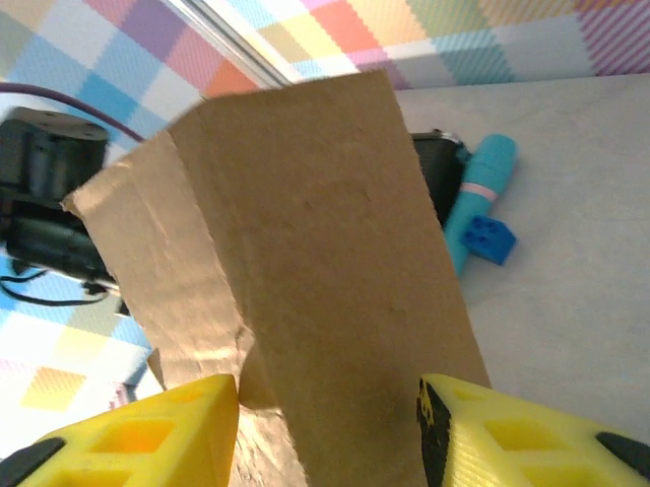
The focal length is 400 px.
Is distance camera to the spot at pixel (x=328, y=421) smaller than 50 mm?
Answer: no
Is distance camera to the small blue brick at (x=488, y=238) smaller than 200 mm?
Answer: no
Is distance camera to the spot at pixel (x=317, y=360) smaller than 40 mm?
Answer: no
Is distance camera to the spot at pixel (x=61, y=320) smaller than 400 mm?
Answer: no
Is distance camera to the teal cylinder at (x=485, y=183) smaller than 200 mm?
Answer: no
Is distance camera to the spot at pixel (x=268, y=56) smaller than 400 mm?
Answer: no
